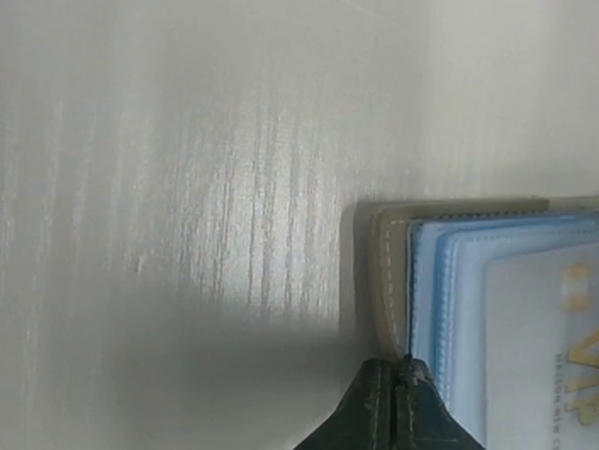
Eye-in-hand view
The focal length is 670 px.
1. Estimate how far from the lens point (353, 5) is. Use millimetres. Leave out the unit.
139
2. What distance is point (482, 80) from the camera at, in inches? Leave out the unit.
6
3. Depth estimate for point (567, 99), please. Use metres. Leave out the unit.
0.17
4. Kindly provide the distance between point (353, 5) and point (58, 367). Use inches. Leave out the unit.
4
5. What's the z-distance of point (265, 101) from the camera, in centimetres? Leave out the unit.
13
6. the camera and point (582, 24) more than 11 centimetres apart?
Yes
